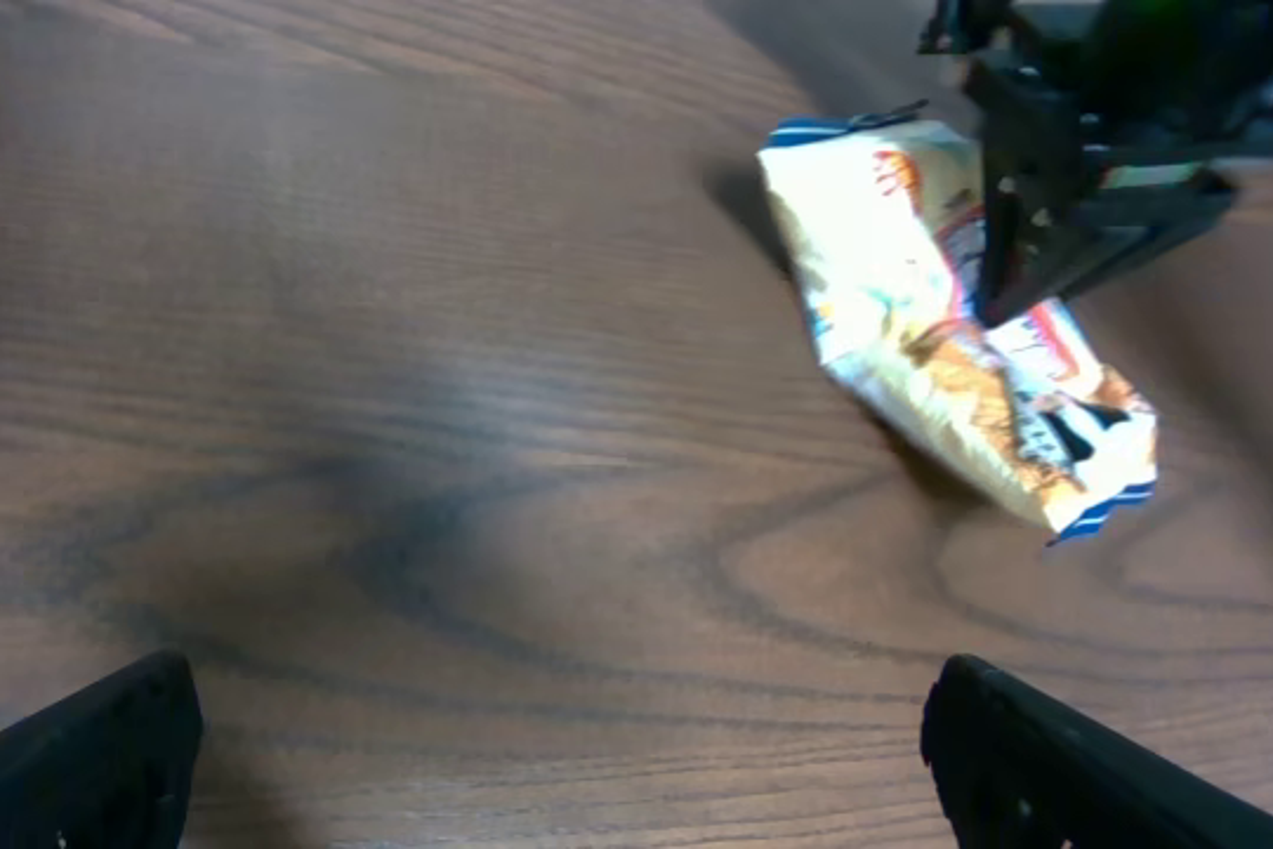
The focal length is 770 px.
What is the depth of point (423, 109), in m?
0.33
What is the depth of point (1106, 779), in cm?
6.3
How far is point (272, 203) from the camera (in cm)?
28.5
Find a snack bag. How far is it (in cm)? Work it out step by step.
Pixel: (1005, 399)
Endpoints: (809, 120), (1085, 534)
Size in pixels = sqrt((1085 - 809)**2 + (534 - 120)**2) = 498 px
Real size ~ 19.5 cm
Depth = focal length * real size / size in pixels = 770 * 19.5 / 498 = 30.2 cm
